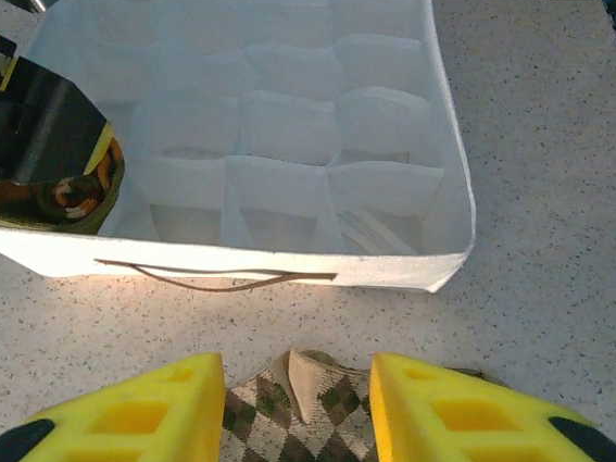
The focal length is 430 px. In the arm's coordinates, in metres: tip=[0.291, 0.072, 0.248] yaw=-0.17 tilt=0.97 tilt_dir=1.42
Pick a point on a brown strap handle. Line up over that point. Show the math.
Brown strap handle: at (217, 288)
Going straight down, the gripper lands at: (303, 428)
Error right in the picture ≈ -0.068 m
Error up in the picture ≈ 0.104 m
Picture right, in the arm's axes = (cos(yaw), sin(yaw)) = (cos(-0.17), sin(-0.17)) = (0.986, -0.169)
Picture up, in the arm's axes = (-sin(yaw), cos(yaw)) = (0.169, 0.986)
Move = error right * picture right + error up * picture up = -0.068 * (0.986, -0.169) + 0.104 * (0.169, 0.986) = (-0.049, 0.114) m
New position = tip + move = (0.291, 0.072) + (-0.049, 0.114) = (0.242, 0.186) m
Length of the move = sqrt((-0.049)^2 + 0.114^2) = 0.124 m
Lined up already (within 0.02 m)? 0.124 >= 0.02, so no
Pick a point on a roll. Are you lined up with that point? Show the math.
Roll: at (55, 199)
Going straight down, the gripper lands at: (303, 428)
Error right in the picture ≈ -0.163 m
Error up in the picture ≈ 0.134 m
Picture right, in the arm's axes = (cos(yaw), sin(yaw)) = (cos(-0.17), sin(-0.17)) = (0.986, -0.169)
Picture up, in the arm's axes = (-sin(yaw), cos(yaw)) = (0.169, 0.986)
Move = error right * picture right + error up * picture up = -0.163 * (0.986, -0.169) + 0.134 * (0.169, 0.986) = (-0.138, 0.160) m
New position = tip + move = (0.291, 0.072) + (-0.138, 0.160) = (0.153, 0.232) m
Length of the move = sqrt((-0.138)^2 + 0.160^2) = 0.211 m
Lined up (within 0.02 m)? 0.211 >= 0.02, so no
